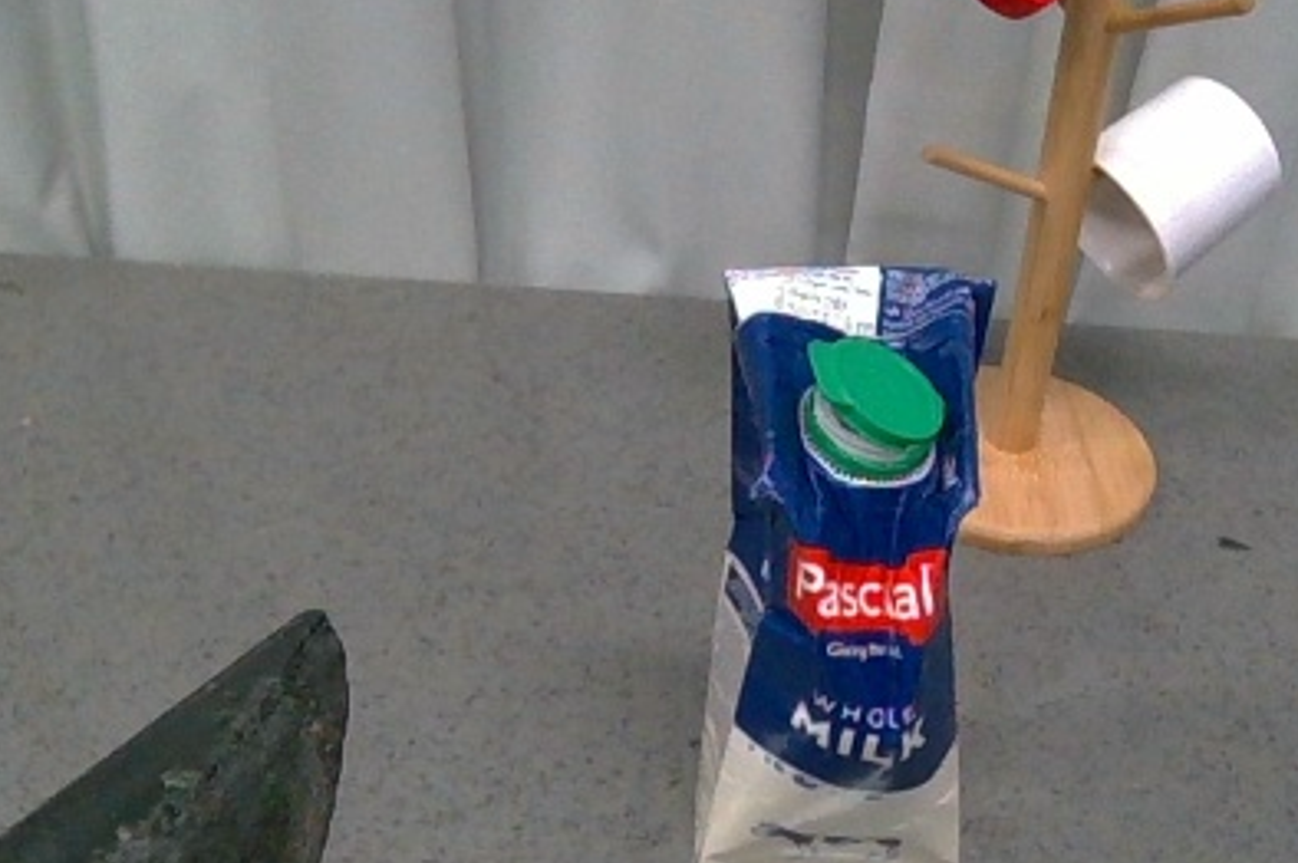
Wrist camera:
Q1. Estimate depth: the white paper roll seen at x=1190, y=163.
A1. The depth is 51.6cm.

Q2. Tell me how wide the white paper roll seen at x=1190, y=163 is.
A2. 8.6cm or so.

